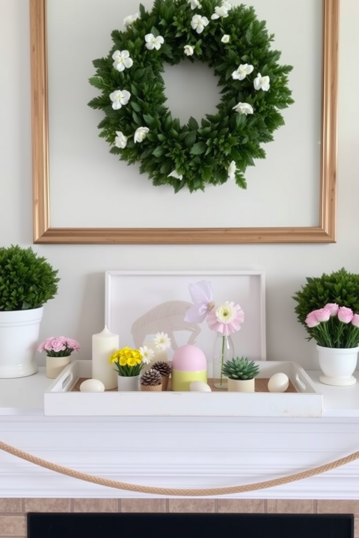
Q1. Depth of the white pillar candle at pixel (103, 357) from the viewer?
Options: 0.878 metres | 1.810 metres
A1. 1.810 metres

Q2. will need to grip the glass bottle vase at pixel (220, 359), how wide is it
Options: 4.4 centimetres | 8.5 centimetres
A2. 4.4 centimetres

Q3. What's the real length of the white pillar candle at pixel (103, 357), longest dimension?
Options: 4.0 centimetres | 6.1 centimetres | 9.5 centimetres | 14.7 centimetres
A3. 14.7 centimetres

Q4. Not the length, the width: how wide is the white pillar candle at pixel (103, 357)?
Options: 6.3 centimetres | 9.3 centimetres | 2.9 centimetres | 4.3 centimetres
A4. 6.3 centimetres

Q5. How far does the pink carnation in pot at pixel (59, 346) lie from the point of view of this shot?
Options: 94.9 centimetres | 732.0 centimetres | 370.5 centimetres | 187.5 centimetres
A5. 187.5 centimetres

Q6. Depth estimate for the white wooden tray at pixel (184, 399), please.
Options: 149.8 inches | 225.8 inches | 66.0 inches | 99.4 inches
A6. 66.0 inches

